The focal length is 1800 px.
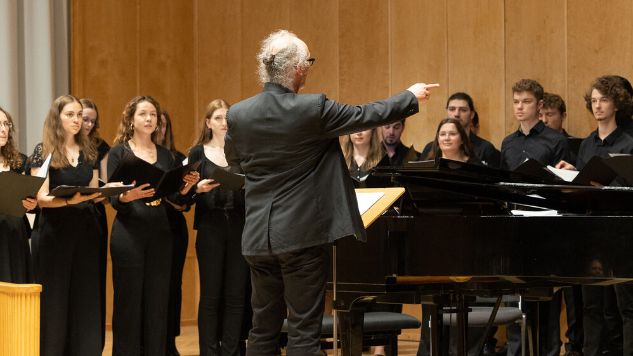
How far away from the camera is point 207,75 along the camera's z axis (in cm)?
1433

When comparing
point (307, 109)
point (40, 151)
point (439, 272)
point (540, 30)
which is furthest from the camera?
point (540, 30)

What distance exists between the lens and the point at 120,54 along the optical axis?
44.7 feet

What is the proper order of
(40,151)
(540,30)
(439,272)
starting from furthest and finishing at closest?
(540,30) → (40,151) → (439,272)

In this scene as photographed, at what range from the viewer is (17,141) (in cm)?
1245

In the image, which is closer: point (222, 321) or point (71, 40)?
point (222, 321)

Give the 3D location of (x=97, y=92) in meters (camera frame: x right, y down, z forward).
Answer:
(-1.63, -0.64, 13.40)

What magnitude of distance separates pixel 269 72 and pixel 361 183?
3140 mm

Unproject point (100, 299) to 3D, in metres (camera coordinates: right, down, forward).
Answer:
(-1.15, 0.65, 9.54)

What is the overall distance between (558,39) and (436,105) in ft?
3.93

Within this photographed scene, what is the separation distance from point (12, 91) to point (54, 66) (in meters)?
0.75

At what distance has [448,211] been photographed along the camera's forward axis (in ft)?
23.7

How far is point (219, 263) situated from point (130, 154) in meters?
1.33

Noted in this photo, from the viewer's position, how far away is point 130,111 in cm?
964

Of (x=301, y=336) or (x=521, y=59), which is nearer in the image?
(x=301, y=336)

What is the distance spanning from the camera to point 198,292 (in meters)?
14.1

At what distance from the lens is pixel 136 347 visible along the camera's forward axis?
31.2 feet

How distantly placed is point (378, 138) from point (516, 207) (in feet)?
7.09

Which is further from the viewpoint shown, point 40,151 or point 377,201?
point 40,151

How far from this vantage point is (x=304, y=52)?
5.80 meters

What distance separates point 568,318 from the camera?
10.3m

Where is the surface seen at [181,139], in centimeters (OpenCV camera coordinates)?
(-106, -30, 1411)

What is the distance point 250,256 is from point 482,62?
6.74 meters
